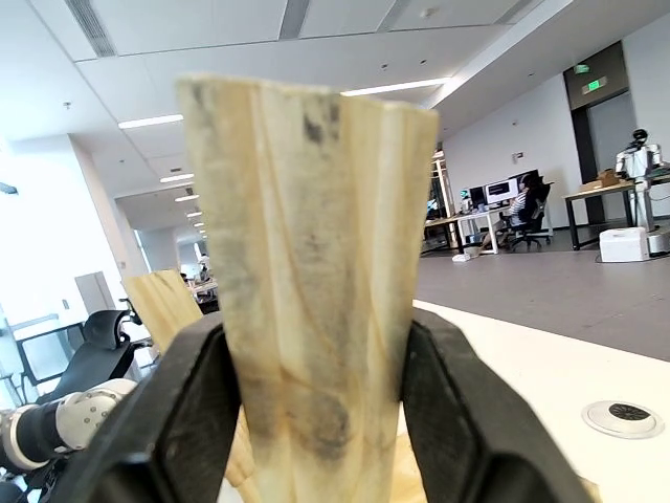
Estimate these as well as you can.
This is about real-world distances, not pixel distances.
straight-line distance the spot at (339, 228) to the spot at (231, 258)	1 in
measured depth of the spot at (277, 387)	3 in
